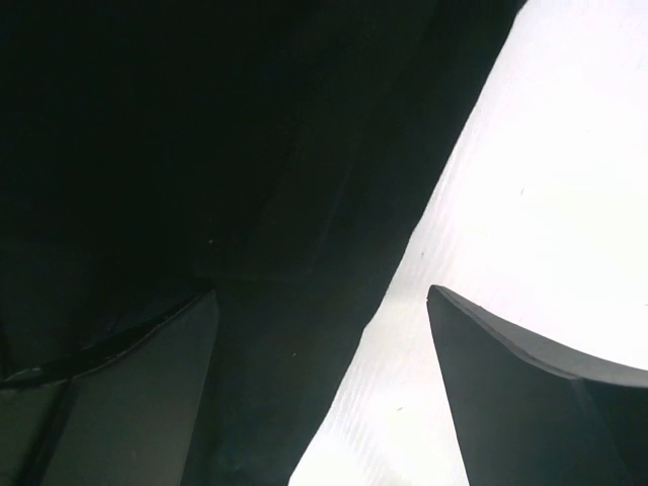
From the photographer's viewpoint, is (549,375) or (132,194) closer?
(549,375)

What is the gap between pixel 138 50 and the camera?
0.12 metres

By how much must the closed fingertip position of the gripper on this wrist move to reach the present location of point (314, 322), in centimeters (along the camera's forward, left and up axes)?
(3.2, 0.5, -1.6)

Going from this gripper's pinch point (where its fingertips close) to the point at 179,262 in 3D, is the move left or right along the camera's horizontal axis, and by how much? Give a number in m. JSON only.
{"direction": "left", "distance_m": 0.056}

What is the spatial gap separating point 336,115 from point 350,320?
93mm

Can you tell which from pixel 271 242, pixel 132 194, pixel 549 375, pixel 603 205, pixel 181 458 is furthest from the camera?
pixel 603 205

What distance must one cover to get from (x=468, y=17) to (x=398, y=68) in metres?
0.03

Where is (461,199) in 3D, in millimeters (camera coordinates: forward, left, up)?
(167, -57, 21)

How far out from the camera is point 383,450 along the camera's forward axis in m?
0.24

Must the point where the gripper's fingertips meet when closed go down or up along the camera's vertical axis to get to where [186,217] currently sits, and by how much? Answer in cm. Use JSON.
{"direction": "up", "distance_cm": 2.9}

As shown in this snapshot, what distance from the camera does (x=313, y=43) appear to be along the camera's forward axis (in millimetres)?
129

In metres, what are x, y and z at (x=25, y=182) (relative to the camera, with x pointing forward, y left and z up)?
(0.122, 0.095, 0.021)

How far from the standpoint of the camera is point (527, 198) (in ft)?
0.57

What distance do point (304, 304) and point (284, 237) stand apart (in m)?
0.03

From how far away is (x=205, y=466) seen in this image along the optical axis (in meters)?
0.20

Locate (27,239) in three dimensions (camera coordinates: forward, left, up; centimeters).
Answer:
(12.8, 10.0, 0.3)

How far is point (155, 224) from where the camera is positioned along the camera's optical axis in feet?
0.47

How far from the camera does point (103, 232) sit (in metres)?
0.14

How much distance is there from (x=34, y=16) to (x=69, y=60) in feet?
0.04

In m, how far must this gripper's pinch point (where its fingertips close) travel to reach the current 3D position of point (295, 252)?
0.02

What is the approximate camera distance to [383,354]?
0.20m

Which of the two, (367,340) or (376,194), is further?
(367,340)

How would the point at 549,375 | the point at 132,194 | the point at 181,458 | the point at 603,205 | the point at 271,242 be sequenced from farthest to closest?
the point at 603,205 > the point at 271,242 > the point at 132,194 > the point at 181,458 > the point at 549,375

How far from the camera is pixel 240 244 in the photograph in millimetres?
155

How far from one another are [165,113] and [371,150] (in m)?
0.07

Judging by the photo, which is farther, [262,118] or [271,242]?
[271,242]

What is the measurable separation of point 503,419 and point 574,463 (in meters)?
0.02
